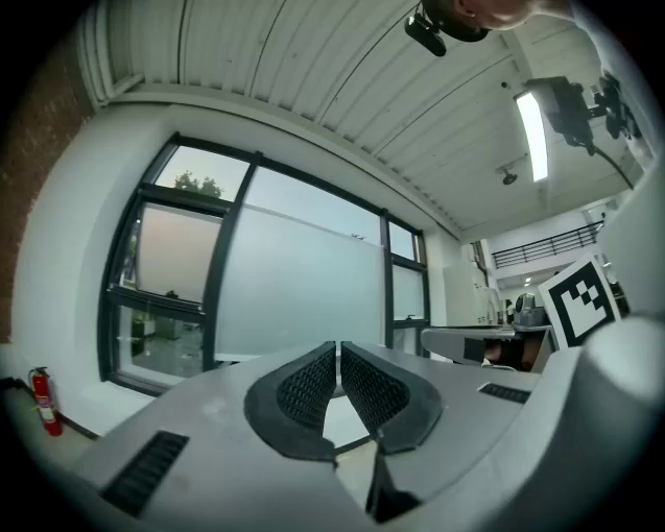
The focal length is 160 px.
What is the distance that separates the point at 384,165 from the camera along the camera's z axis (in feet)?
5.231

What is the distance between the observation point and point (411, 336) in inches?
68.48

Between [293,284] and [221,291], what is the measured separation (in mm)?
563

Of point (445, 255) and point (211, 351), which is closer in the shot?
point (211, 351)

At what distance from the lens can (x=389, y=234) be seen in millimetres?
1960

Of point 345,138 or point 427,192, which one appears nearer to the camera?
point 345,138

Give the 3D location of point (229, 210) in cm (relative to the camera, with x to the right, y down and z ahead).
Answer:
(-85.8, -46.3, 113.7)

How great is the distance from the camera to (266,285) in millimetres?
1188

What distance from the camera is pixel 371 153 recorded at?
1.497 m

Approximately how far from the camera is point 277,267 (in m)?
1.257

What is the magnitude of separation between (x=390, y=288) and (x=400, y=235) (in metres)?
0.812

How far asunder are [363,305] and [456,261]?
1.899 meters

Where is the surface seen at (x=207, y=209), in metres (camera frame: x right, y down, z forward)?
(-1.039, -0.470, 1.070)

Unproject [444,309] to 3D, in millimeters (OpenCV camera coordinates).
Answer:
(1439, 563, 1744)

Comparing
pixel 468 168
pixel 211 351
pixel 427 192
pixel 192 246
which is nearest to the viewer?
pixel 211 351

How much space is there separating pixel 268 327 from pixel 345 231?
120.0 cm

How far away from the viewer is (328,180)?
1.676m

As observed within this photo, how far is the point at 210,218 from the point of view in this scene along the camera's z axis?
1.131 meters

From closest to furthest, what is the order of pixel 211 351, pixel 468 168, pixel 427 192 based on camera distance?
pixel 211 351
pixel 468 168
pixel 427 192

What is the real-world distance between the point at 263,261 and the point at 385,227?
149.8cm

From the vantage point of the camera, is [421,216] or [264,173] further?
[421,216]

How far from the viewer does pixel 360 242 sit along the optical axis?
68.45 inches

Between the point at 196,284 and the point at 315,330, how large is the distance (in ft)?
3.760
